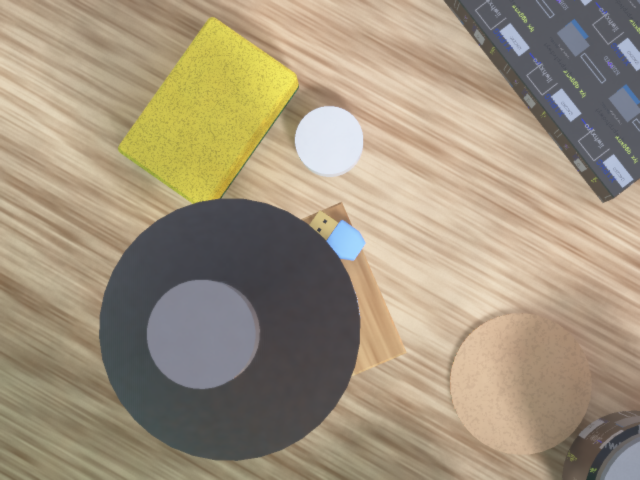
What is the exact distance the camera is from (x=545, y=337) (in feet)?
2.735

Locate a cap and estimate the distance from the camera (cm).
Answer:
[329, 141], 82.9 cm

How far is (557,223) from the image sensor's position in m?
0.841

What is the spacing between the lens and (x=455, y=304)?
33.09 inches

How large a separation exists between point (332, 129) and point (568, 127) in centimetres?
14.7

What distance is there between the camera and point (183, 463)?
2.758ft

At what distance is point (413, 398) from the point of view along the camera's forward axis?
2.751 ft

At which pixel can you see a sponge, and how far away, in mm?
(210, 114), 814 mm

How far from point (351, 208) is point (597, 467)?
0.746 ft

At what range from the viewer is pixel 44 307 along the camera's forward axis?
84.8 cm

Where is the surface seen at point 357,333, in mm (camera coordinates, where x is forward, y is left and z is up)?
(434, -12, -31)

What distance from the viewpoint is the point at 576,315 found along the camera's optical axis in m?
0.838

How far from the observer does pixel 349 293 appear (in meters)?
0.433

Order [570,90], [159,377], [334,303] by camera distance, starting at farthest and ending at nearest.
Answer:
[570,90]
[334,303]
[159,377]

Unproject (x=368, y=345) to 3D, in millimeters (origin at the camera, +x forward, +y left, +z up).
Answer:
(667, -25, -54)

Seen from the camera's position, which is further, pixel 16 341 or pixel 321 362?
pixel 16 341

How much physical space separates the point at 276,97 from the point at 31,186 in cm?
17.5

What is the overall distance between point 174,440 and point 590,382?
459 mm

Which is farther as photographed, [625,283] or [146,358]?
[625,283]
